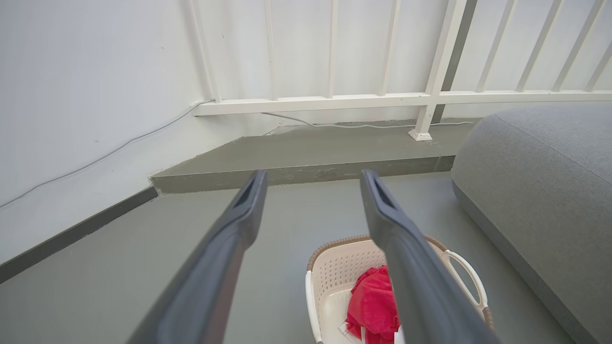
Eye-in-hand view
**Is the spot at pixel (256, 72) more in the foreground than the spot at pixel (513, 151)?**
No.

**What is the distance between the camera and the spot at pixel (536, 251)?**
~43.9 cm.

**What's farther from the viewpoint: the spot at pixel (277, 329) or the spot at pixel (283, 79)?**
The spot at pixel (283, 79).

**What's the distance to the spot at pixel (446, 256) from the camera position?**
~44.7 cm.

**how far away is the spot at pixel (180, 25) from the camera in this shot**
~65.2 cm.

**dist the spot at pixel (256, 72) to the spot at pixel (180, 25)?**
~31.6 cm.

